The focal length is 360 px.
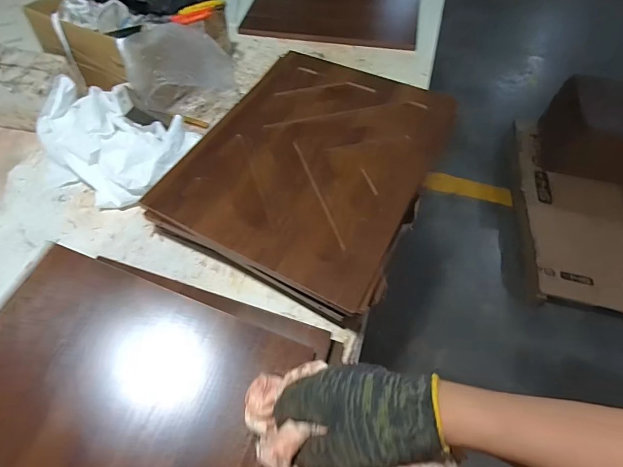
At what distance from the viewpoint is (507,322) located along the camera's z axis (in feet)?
4.786

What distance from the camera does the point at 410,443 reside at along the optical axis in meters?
0.263

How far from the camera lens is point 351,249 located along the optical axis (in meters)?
0.458

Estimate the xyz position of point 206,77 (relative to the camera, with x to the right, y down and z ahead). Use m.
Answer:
(-0.200, -0.295, 0.663)

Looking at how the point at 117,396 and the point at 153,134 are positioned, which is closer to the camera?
the point at 117,396

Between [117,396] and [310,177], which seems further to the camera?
[310,177]

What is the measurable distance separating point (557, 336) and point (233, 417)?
148.8cm

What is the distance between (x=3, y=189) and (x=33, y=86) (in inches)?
7.21

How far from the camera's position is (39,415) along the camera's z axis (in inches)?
12.63

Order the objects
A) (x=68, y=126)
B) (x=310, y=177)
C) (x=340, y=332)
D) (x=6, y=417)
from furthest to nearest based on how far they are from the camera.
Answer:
(x=68, y=126), (x=310, y=177), (x=340, y=332), (x=6, y=417)

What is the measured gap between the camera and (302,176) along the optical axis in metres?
0.525

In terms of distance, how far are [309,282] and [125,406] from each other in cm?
23.0

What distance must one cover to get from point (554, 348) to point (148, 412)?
1.551 meters

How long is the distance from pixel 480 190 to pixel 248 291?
5.484 feet

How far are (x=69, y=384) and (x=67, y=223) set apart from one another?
0.309 metres

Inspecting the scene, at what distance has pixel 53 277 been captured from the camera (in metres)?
0.377

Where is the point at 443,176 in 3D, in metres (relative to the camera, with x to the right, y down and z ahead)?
(0.650, -0.283, 1.837)

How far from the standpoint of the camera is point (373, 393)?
0.931ft

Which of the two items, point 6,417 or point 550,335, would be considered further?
point 550,335

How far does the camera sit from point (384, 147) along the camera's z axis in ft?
1.844

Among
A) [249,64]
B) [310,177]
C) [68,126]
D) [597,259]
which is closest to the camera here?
[310,177]

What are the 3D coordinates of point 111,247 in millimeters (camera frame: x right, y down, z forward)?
(-302, 22, 519)

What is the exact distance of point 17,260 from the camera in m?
0.513
